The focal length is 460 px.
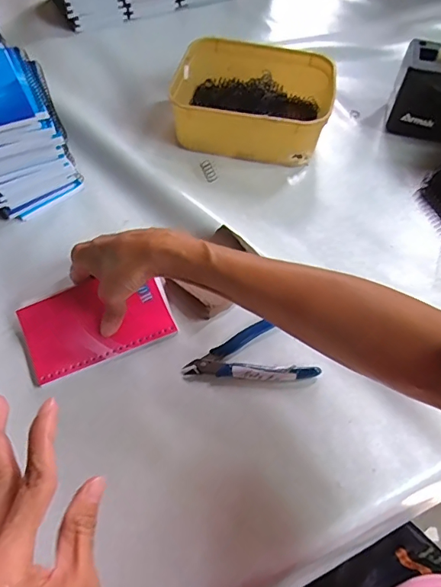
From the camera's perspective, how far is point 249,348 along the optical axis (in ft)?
1.394

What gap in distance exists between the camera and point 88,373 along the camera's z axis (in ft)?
1.346

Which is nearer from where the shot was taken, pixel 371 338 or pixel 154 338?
pixel 371 338

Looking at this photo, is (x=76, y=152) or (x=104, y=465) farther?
(x=76, y=152)

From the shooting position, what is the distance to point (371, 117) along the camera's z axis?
0.659 meters

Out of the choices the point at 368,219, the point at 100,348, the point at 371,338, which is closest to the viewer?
the point at 371,338

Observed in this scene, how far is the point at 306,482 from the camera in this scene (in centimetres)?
36.3

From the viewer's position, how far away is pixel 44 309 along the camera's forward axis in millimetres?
429

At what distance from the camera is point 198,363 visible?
1.367ft

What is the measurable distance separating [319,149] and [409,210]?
0.488ft

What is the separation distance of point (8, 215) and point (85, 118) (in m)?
0.186

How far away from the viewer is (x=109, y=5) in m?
0.752

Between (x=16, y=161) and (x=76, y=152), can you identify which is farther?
(x=76, y=152)

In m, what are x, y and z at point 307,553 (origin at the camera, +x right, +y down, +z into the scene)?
(0.065, 0.194, 0.343)

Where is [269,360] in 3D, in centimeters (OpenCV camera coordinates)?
(4.5, 6.2, 42.0)

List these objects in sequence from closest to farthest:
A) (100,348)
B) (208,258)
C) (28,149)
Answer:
(208,258), (100,348), (28,149)

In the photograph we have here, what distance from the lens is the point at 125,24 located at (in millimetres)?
787

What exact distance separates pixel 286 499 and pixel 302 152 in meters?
0.400

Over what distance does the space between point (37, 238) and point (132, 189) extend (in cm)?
12.1

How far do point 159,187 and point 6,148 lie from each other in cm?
16.6

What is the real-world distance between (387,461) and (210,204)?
1.063 ft

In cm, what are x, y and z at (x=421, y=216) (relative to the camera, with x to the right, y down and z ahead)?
(24.0, -9.1, 54.8)

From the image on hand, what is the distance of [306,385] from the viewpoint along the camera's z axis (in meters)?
0.410
